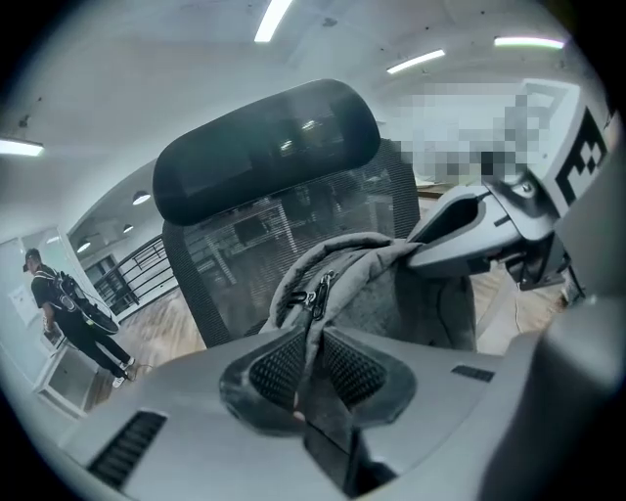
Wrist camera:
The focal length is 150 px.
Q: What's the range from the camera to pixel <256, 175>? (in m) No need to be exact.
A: 0.21 meters
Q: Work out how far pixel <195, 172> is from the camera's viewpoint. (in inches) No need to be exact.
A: 7 inches
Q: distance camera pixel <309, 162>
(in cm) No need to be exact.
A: 21 centimeters
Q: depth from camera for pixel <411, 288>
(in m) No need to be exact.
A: 0.13 meters
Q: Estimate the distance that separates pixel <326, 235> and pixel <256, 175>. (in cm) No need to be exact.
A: 16 centimeters
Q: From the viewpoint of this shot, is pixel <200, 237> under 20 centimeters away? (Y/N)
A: N
